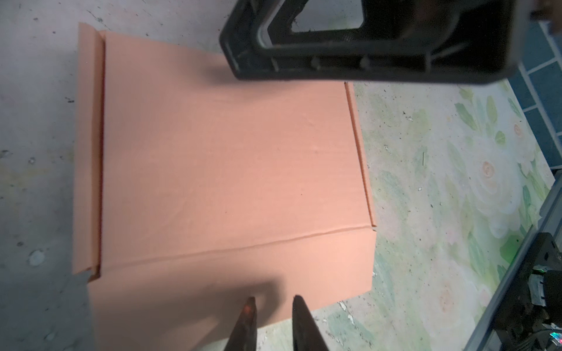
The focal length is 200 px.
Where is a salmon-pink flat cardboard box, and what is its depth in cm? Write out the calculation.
Position in the image: (228, 157)
Edge pixels: (74, 186), (371, 194)
Size in pixels = √((371 − 74)² + (194 − 186)²) = 297 px
Real size ≈ 15.3 cm
Distance = focal length × real size ÷ size in pixels = 200 × 15.3 ÷ 297 = 10.3 cm
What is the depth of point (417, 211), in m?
0.21
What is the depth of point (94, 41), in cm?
8.9
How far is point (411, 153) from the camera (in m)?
0.23
